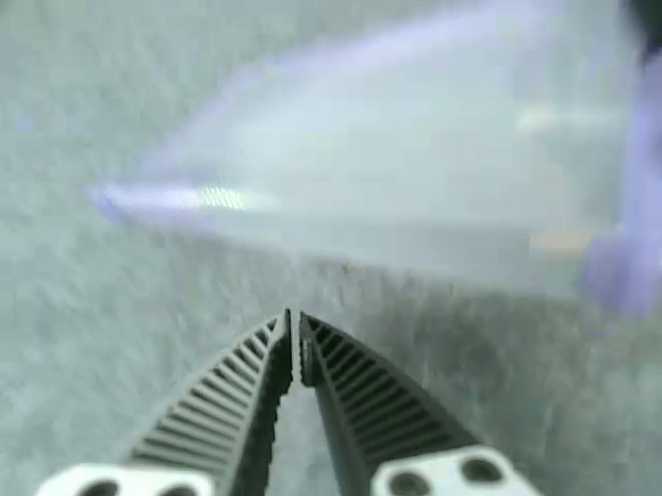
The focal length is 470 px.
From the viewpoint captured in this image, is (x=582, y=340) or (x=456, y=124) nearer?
(x=582, y=340)

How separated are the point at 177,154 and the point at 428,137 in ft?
0.455

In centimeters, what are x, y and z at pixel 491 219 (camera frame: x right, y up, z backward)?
(7.4, 1.3, -21.4)

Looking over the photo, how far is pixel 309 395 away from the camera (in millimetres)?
196

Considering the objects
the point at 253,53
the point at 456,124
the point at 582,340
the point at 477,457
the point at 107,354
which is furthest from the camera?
the point at 253,53

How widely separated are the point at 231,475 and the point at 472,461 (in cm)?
3.8

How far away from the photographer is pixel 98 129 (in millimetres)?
280

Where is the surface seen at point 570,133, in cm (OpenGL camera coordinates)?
(11.7, 5.6, -22.7)

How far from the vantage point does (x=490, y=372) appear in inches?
7.53

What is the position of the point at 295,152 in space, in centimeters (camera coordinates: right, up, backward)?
(-1.9, 5.2, -25.3)

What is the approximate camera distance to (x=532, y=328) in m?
0.197

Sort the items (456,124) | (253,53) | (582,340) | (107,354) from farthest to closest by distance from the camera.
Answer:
(253,53) → (456,124) → (107,354) → (582,340)

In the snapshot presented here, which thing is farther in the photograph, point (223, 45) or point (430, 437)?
point (223, 45)

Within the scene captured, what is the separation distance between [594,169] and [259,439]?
0.199 metres

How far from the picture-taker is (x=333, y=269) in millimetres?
220

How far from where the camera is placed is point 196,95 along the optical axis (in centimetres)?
28.1

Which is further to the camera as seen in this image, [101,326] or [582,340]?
[101,326]

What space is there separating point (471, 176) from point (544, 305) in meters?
0.068

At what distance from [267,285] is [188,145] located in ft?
0.333

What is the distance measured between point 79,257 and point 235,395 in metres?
0.187

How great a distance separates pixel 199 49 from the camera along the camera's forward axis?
0.299m

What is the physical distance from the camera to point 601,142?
22.3cm

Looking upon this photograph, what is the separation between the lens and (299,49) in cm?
28.7
